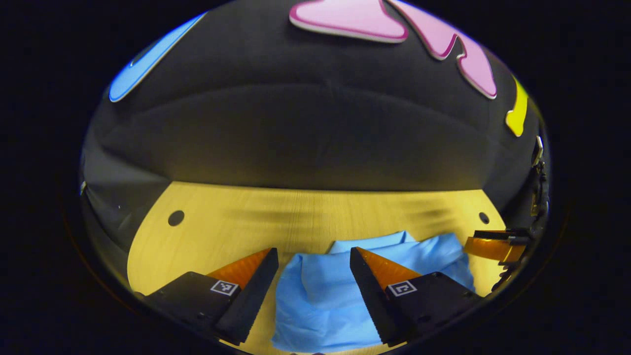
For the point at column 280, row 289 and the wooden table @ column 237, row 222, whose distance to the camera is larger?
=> The wooden table @ column 237, row 222, it's more distant.
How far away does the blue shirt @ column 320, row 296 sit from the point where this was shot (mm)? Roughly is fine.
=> 171 millimeters or so.
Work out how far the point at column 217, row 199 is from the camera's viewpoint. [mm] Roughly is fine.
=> The camera is 319 millimeters from the point at column 217, row 199.
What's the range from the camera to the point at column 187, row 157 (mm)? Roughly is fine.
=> Its depth is about 222 millimeters.
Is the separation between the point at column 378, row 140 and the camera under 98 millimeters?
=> no
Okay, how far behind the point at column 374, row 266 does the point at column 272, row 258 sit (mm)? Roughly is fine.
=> The gap is 27 millimeters.
